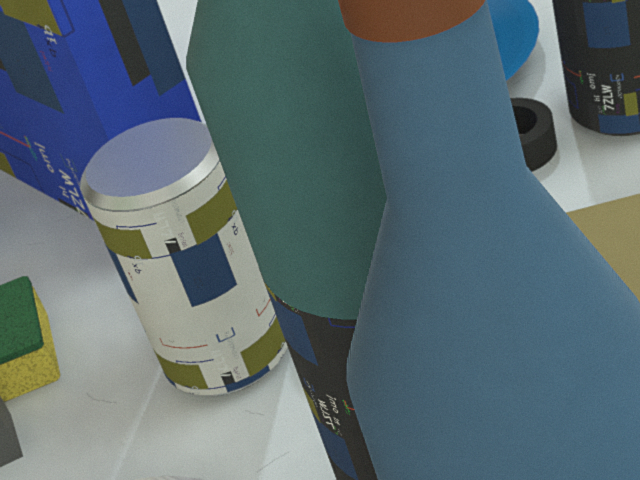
The nearer to the camera, of the can at 184,256 and the spot at pixel 10,391, is the can at 184,256.
Comparing the spot at pixel 347,54 and the spot at pixel 157,36, the smaller distance from the camera belongs to the spot at pixel 347,54.
Between the spot at pixel 109,82 and the spot at pixel 351,324, the object deeper in the scene is the spot at pixel 109,82.
In this image, the depth of the spot at pixel 173,350 is roughly 0.58 metres.
Seen from the camera, the spot at pixel 181,192 lies at a depth of 0.53 metres.
